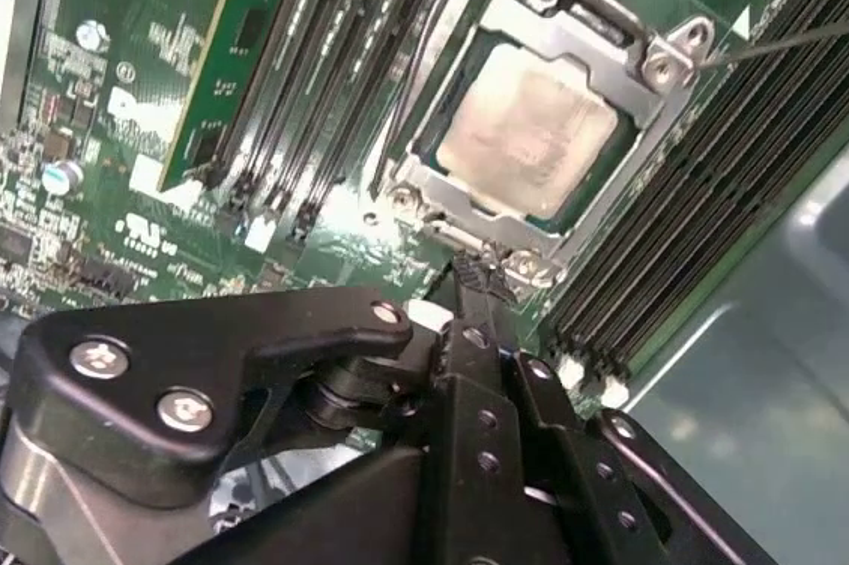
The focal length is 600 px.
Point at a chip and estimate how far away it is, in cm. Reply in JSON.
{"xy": [528, 132], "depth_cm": 17.4}
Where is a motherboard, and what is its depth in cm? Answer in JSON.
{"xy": [247, 155], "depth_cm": 18.0}
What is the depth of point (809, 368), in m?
0.166
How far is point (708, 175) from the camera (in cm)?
18.7
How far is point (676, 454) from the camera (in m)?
0.199
